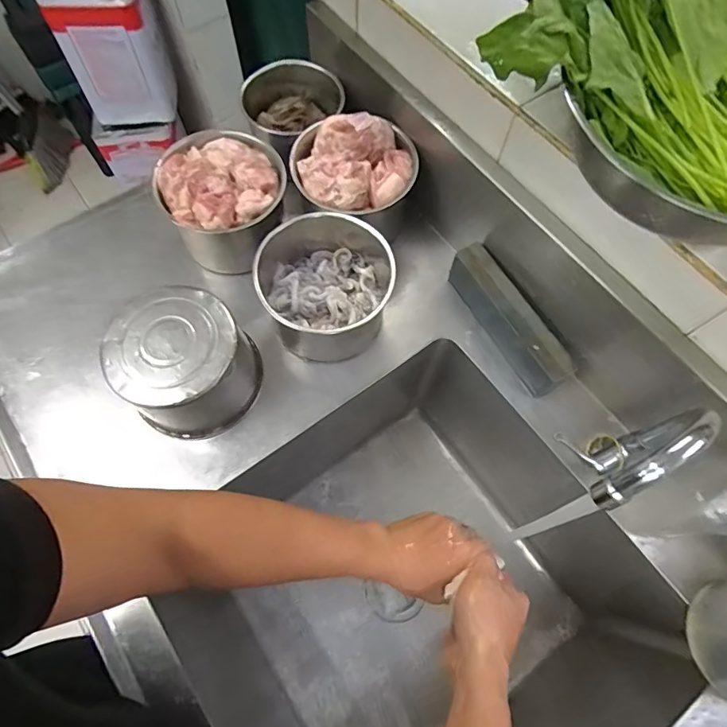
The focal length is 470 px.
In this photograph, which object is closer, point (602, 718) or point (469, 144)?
point (469, 144)

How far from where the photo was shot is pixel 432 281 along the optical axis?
28.18 inches

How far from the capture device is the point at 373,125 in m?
0.656

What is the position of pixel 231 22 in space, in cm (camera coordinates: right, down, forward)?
(-44.5, -115.1, 157.7)

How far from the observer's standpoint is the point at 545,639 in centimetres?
84.6

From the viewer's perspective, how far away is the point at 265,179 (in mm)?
649

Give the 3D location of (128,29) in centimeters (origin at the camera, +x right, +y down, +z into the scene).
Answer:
(-70.3, -99.9, 139.7)

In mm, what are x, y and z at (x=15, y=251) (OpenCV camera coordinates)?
(-559, -179, 749)

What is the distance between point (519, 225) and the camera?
2.107 ft

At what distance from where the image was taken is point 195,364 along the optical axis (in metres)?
0.536

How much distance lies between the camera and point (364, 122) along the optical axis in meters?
0.654

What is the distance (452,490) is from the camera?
0.983 meters

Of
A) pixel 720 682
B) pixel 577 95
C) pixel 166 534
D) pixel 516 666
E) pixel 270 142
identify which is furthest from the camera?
pixel 516 666

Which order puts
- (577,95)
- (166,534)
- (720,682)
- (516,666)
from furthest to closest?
(516,666) > (720,682) > (577,95) > (166,534)

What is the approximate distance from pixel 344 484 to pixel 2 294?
67.5cm

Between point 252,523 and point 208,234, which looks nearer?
point 252,523

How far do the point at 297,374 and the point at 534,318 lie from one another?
33.2cm

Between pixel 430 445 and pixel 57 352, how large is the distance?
689 mm

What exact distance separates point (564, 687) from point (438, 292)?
0.748 m

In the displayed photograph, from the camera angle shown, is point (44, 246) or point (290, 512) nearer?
point (290, 512)

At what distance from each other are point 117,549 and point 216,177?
18.91 inches

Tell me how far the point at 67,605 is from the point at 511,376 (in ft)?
1.809

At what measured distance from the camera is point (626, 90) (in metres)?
0.398
